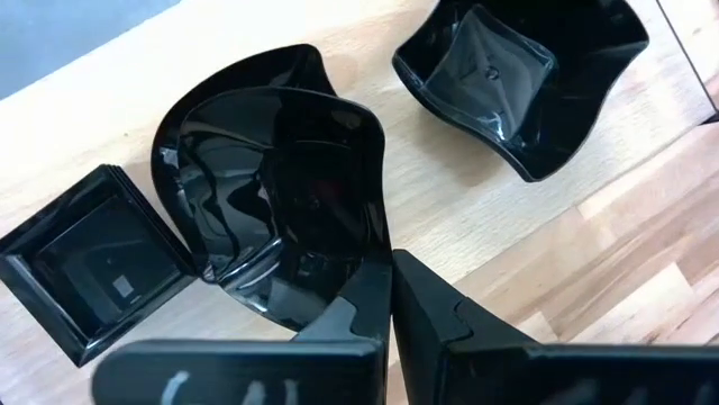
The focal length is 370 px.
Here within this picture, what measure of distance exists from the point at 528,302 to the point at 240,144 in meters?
0.325

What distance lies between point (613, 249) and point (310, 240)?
357 mm

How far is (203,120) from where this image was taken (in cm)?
13.4

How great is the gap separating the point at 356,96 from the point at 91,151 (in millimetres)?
130

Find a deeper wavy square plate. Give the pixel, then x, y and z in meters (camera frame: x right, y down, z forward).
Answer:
[517,78], at (0.080, -0.066, 0.186)

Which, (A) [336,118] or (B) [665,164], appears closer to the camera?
(A) [336,118]

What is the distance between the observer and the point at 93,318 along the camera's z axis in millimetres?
158

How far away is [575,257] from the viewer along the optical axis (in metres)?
0.359

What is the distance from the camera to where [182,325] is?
0.588 ft

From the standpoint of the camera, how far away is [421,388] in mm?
73

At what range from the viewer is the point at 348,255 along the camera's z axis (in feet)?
0.414

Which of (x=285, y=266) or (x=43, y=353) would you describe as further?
(x=43, y=353)

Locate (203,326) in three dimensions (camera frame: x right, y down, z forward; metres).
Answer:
(-0.079, 0.060, 0.181)

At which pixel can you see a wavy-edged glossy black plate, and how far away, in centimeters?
(270, 192), 13.7 centimeters

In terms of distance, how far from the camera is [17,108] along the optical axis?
0.169 metres

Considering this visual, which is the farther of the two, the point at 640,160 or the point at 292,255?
the point at 640,160

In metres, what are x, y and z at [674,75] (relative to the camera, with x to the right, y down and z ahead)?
(0.178, -0.074, 0.205)

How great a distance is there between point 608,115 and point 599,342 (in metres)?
0.268

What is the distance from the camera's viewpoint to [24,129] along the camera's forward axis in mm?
168
